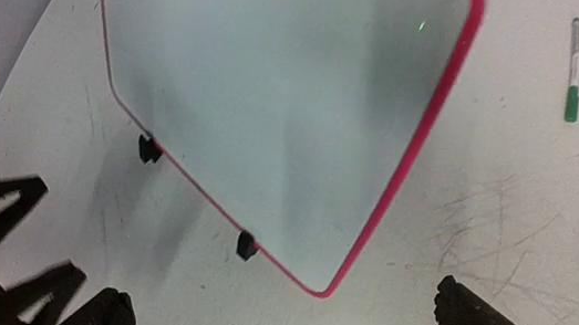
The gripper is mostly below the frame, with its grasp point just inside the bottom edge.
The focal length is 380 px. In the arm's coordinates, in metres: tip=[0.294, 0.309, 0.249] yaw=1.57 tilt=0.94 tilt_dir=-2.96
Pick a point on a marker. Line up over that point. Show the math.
Marker: pixel (572, 92)
Spot straight below the gripper: (353, 296)
Gap right in the image ≈ 0.260 m
Gap up in the image ≈ 0.174 m
Image right, in the arm's axes = (cos(yaw), sin(yaw)) = (cos(1.57), sin(1.57)) = (0.001, 1.000)
Image up, in the arm's axes = (-sin(yaw), cos(yaw)) = (-1.000, 0.001)
Move = gap right × image right + gap up × image up = 0.260 × (0.001, 1.000) + 0.174 × (-1.000, 0.001) = (-0.174, 0.260) m
Target = tip + move = (0.294, 0.309) + (-0.174, 0.260) = (0.120, 0.569) m
Distance to move = √((-0.174)² + 0.260²) = 0.313 m
Lined up before moving (within 0.02 m)? 0.313 ≥ 0.02, so no
